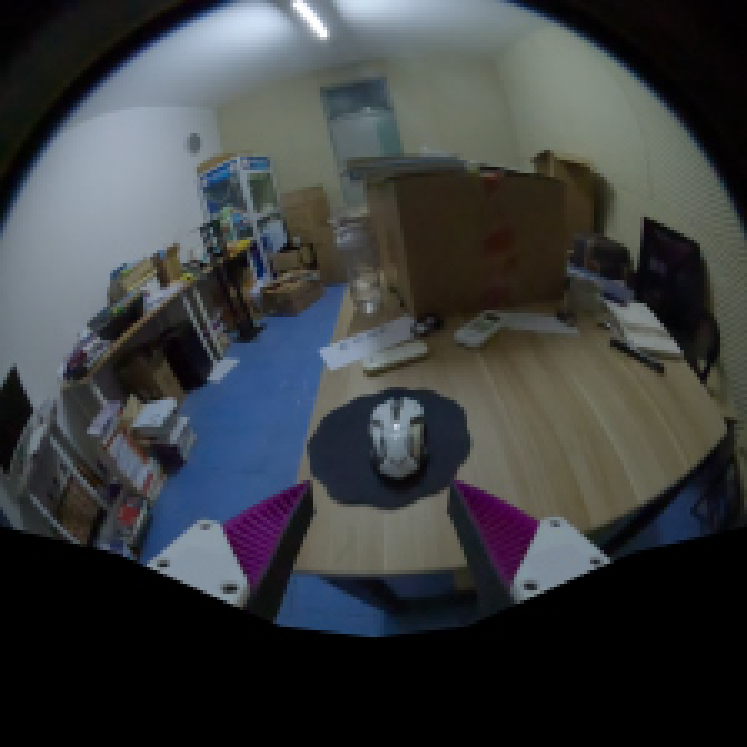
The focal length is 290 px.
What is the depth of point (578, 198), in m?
1.456
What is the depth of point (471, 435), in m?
0.362
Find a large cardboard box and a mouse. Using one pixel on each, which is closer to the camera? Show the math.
Large cardboard box: pixel (465, 241), depth ≈ 52.8 cm
Mouse: pixel (398, 425), depth ≈ 35.3 cm
Depths: 35.3 < 52.8
Closer: mouse
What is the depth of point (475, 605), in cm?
67.1
